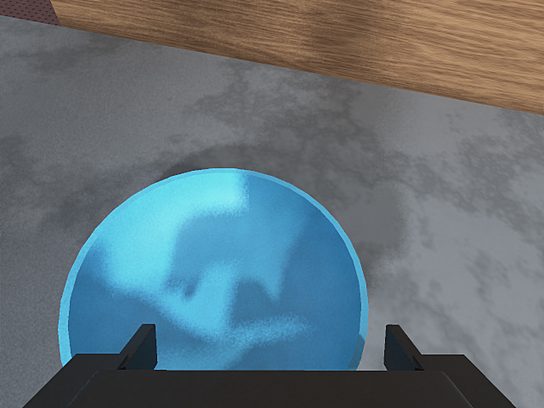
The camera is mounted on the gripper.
### How far is the bowl seen at (x=219, y=278) from me, looking through this camera?
14.7 centimetres

### In terms of distance from the camera, does the point at (x=194, y=126) exceed the point at (x=254, y=314)? (Y/N)
Y

### In this image, is the point at (x=112, y=351) over 30 centimetres away from the camera? (Y/N)
N

### So how far is the point at (x=254, y=314) from the bowl seen at (x=219, y=278)?
2.4 centimetres

### Give the depth of the point at (x=400, y=155) relative to the camera.
22.1 centimetres

### the point at (x=529, y=99) vs the point at (x=78, y=167), which is further away
the point at (x=529, y=99)

### What's the distance from my viewpoint to the point at (x=75, y=193)?
17.0 centimetres

